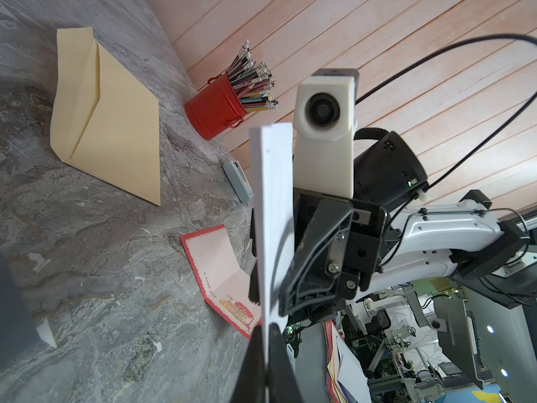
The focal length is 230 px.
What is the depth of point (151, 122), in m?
0.356
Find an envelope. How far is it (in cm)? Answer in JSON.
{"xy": [105, 108], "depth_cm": 28.3}
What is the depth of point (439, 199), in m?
0.682
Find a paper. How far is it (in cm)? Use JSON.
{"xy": [224, 281], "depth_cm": 35.9}
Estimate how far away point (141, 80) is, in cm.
38.2
